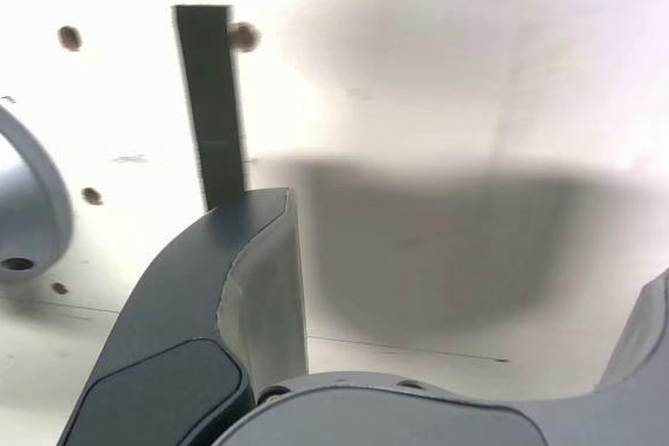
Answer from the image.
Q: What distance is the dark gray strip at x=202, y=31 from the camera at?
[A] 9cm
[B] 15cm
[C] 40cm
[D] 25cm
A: B
